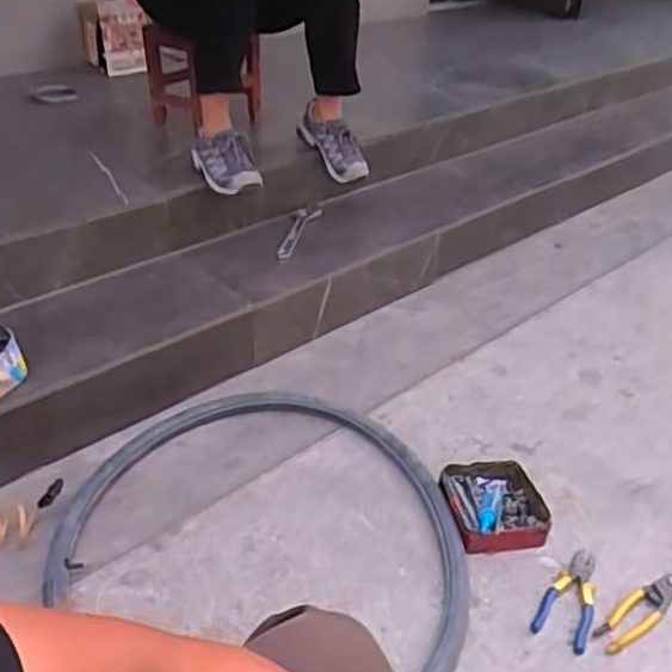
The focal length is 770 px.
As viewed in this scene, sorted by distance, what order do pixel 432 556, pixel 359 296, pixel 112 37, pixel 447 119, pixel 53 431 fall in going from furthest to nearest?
pixel 112 37
pixel 447 119
pixel 359 296
pixel 53 431
pixel 432 556

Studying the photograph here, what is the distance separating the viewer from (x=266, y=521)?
1290 mm

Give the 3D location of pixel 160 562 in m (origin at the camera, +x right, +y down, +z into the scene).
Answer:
(-0.271, 0.350, 1.188)

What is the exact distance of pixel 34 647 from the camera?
0.367m

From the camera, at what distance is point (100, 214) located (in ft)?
5.393

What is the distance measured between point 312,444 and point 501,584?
42.1cm

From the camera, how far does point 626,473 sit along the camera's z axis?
1.406 m

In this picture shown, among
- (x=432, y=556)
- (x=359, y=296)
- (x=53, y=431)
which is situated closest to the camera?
(x=432, y=556)

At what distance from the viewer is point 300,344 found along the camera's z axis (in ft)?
5.569

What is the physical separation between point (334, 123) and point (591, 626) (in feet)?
3.827

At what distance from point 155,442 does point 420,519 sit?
50.0cm

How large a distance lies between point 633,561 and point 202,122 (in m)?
1.378

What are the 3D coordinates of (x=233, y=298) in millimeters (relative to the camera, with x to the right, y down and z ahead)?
(-211, -76, 1578)

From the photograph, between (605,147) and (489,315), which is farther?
(605,147)

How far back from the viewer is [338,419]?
1.477m

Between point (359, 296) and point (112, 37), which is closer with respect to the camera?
point (359, 296)

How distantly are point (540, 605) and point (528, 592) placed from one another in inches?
1.05

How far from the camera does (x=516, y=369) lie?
1.664 meters

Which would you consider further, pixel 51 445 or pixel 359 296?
pixel 359 296

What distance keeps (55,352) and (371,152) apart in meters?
1.038

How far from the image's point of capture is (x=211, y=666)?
0.404 m

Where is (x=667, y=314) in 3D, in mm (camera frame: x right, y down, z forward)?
(775, -50, 1829)

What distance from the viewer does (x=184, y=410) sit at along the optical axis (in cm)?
149.1
